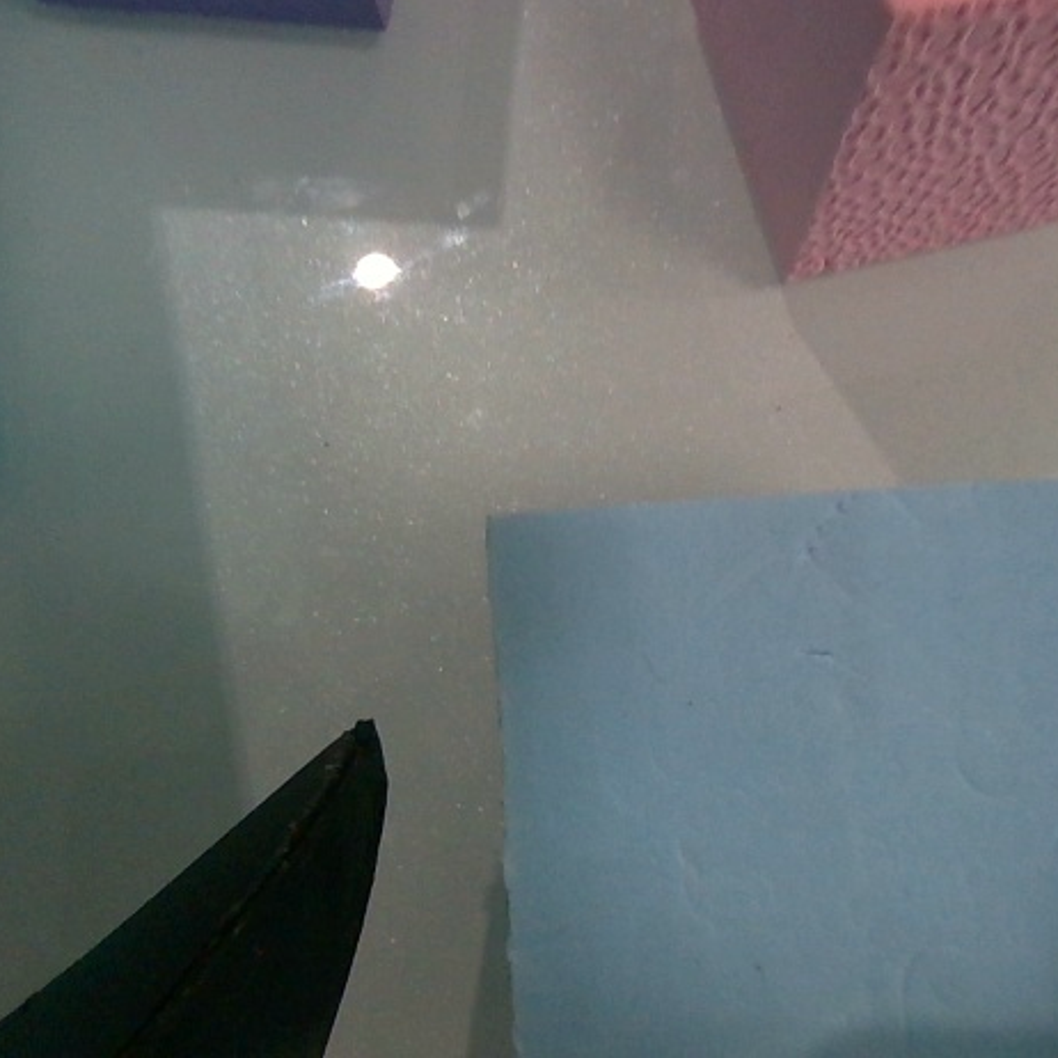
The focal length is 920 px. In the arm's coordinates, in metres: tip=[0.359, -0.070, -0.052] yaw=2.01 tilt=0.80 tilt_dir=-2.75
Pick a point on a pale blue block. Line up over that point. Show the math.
Pale blue block: at (846, 759)
Spot straight below the gripper: (729, 714)
Gap right in the image ≈ 0.005 m
Gap up in the image ≈ -0.006 m
Image right, in the arm's axes = (cos(yaw), sin(yaw)) = (cos(2.01), sin(2.01)) = (-0.425, 0.905)
Image up, in the arm's axes = (-sin(yaw), cos(yaw)) = (-0.905, -0.425)
Move = gap right * image right + gap up * image up = 0.005 * (-0.425, 0.905) + (-0.006) * (-0.905, -0.425) = (0.003, 0.007) m
Target = tip + move = (0.359, -0.070) + (0.003, 0.007) = (0.362, -0.063) m
Length of the move = sqrt(0.003^2 + 0.007^2) = 0.008 m
Lined up to begin with (within 0.02 m)? 0.008 < 0.02, so yes
